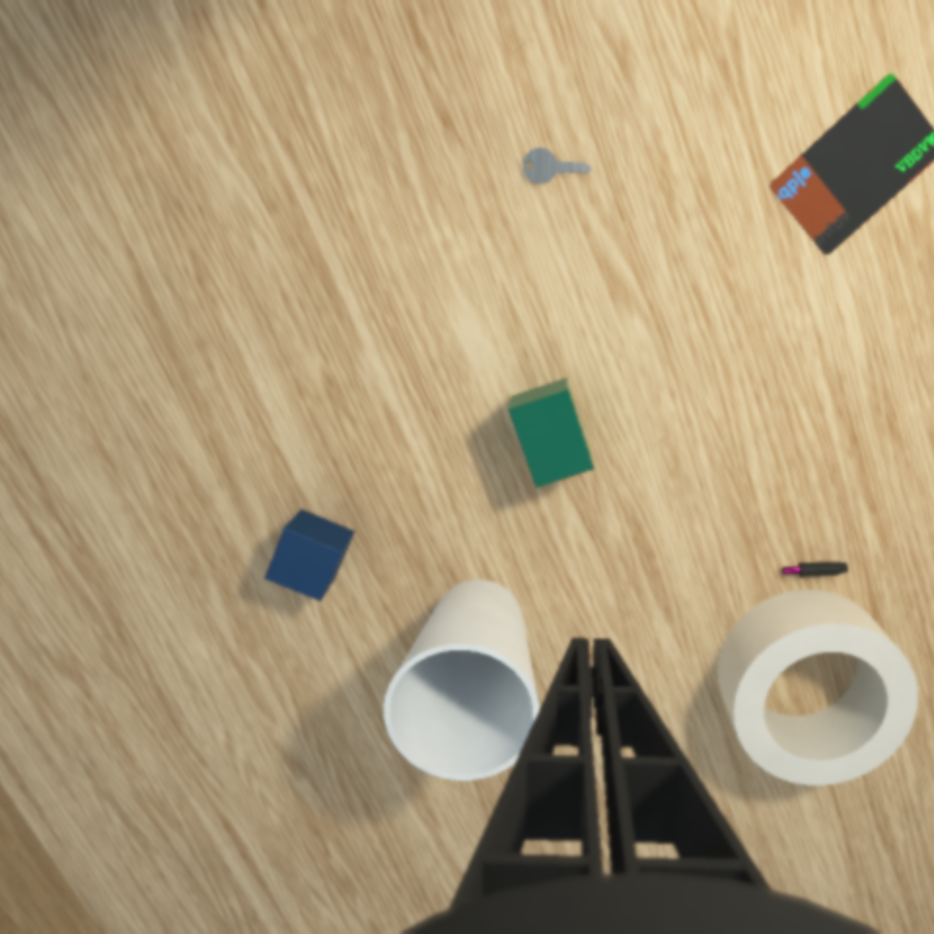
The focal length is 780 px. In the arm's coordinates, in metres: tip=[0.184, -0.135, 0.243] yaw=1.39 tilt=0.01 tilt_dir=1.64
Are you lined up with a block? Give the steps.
Block: pixel (551, 432)
Where the gripper would land: (565, 417)
Error right in the image ≈ -0.007 m
Error up in the image ≈ -0.009 m
Image right, in the arm's axes = (cos(yaw), sin(yaw)) = (cos(1.39), sin(1.39)) = (0.180, 0.984)
Image up, in the arm's axes = (-sin(yaw), cos(yaw)) = (-0.984, 0.180)
Move = error right × image right + error up × image up = -0.007 × (0.180, 0.984) + (-0.009) × (-0.984, 0.180) = (0.008, -0.009) m
Goal = tip + move = (0.184, -0.135) + (0.008, -0.009) = (0.192, -0.144) m
Distance to move = √(0.008² + (-0.009)²) = 0.012 m
Lined up (within 0.02 m)? 0.012 < 0.02, so yes
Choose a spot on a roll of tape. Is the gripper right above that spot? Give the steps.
Roll of tape: pixel (833, 728)
Where the gripper would land: (565, 417)
Error right in the image ≈ 0.184 m
Error up in the image ≈ -0.209 m
Image right, in the arm's axes = (cos(yaw), sin(yaw)) = (cos(1.39), sin(1.39)) = (0.180, 0.984)
Image up, in the arm's axes = (-sin(yaw), cos(yaw)) = (-0.984, 0.180)
Move = error right × image right + error up × image up = 0.184 × (0.180, 0.984) + (-0.209) × (-0.984, 0.180) = (0.239, 0.143) m
Goal = tip + move = (0.184, -0.135) + (0.239, 0.143) = (0.423, 0.008) m
Distance to move = √(0.239² + 0.143²) = 0.279 m
Lined up (within 0.02 m)? 0.279 ≥ 0.02, so no
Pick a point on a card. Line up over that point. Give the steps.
Card: pixel (859, 164)
Where the gripper would land: (565, 417)
Error right in the image ≈ 0.162 m
Error up in the image ≈ 0.139 m
Image right, in the arm's axes = (cos(yaw), sin(yaw)) = (cos(1.39), sin(1.39)) = (0.180, 0.984)
Image up, in the arm's axes = (-sin(yaw), cos(yaw)) = (-0.984, 0.180)
Move = error right × image right + error up × image up = 0.162 × (0.180, 0.984) + 0.139 × (-0.984, 0.180) = (-0.108, 0.184) m
Goal = tip + move = (0.184, -0.135) + (-0.108, 0.184) = (0.076, 0.049) m
Distance to move = √((-0.108)² + 0.184²) = 0.213 m
Lined up before the move (within 0.02 m)? 0.213 ≥ 0.02, so no
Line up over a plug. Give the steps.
Plug: pixel (816, 569)
Where the gripper would land: (565, 417)
Error right in the image ≈ 0.163 m
Error up in the image ≈ -0.101 m
Image right, in the arm's axes = (cos(yaw), sin(yaw)) = (cos(1.39), sin(1.39)) = (0.180, 0.984)
Image up, in the arm's axes = (-sin(yaw), cos(yaw)) = (-0.984, 0.180)
Move = error right × image right + error up × image up = 0.163 × (0.180, 0.984) + (-0.101) × (-0.984, 0.180) = (0.129, 0.142) m
Goal = tip + move = (0.184, -0.135) + (0.129, 0.142) = (0.313, 0.007) m
Distance to move = √(0.129² + 0.142²) = 0.192 m
Lined up before the move (within 0.02 m)? 0.192 ≥ 0.02, so no
